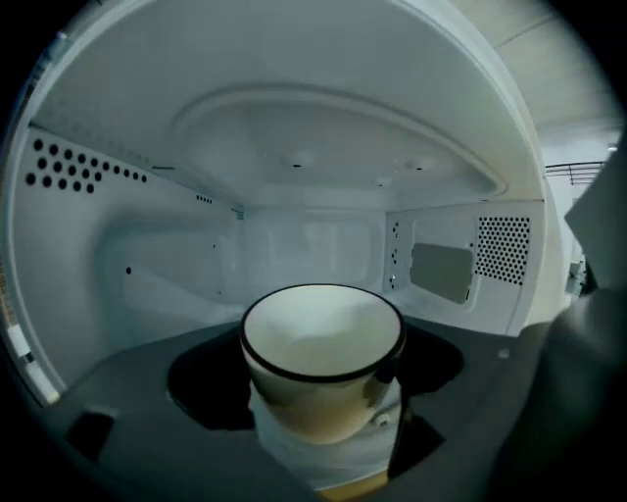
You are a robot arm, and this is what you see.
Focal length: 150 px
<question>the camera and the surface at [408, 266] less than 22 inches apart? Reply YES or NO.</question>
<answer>YES</answer>
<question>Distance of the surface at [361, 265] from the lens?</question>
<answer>12.0 inches</answer>
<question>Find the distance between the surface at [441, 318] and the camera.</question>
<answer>6.4 inches</answer>
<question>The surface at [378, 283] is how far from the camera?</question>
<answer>12.3 inches</answer>
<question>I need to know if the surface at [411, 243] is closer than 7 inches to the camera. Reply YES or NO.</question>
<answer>NO</answer>
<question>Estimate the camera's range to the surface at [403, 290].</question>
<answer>10.0 inches</answer>
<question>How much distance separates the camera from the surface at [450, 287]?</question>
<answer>6.1 inches</answer>
